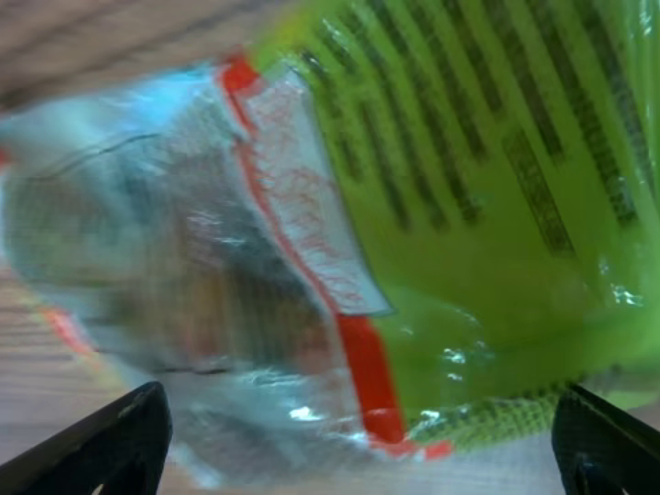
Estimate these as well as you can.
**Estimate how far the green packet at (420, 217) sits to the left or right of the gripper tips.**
Right: 1.5 cm.

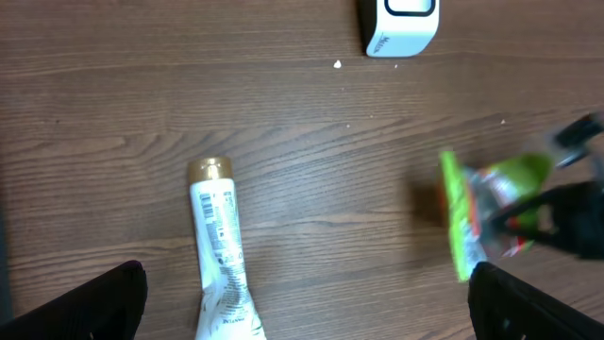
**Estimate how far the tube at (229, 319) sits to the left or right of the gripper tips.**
Left: 7.3 cm.

